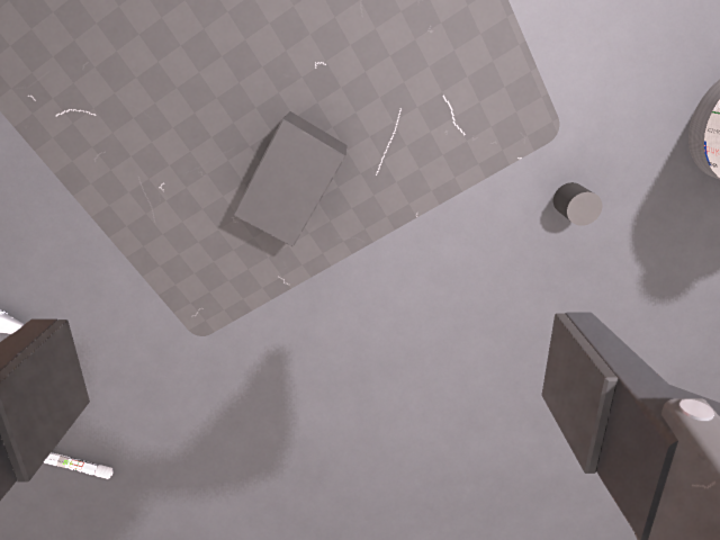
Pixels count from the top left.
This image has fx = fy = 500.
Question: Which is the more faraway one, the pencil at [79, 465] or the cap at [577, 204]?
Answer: The pencil

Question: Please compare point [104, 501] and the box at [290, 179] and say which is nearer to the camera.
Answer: The box at [290, 179]

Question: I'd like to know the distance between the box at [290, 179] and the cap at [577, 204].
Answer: Approximately 166mm

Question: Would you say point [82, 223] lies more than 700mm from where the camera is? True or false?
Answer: False

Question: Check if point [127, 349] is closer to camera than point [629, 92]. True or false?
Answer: False

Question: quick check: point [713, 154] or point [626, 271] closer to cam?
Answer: Point [713, 154]

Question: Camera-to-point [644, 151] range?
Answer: Approximately 303mm

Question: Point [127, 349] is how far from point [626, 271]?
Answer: Approximately 347mm

